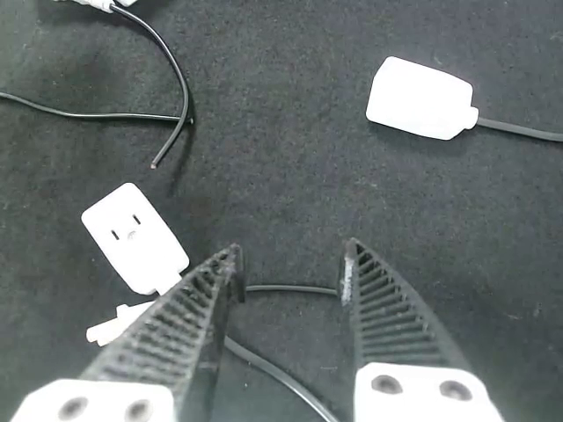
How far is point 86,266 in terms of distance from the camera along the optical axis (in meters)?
0.203

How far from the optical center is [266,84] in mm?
228

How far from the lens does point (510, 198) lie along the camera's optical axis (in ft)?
0.668

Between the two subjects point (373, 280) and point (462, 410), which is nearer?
point (462, 410)

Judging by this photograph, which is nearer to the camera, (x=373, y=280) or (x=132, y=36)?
(x=373, y=280)

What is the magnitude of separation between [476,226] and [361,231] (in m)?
0.057

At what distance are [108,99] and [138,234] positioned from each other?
91 mm

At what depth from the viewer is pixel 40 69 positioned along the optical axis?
237mm

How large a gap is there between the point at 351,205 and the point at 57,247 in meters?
0.153

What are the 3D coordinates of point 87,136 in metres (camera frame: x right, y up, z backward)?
(-0.105, 0.038, -0.223)

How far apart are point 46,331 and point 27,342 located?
10mm

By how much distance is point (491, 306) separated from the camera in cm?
19.0

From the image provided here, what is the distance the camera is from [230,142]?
21.9 cm

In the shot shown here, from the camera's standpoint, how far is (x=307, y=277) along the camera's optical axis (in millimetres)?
197

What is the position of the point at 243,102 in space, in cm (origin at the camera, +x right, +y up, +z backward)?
(-1.9, 5.8, -22.5)

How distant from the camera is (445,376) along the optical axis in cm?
7.8

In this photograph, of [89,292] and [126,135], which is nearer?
[89,292]
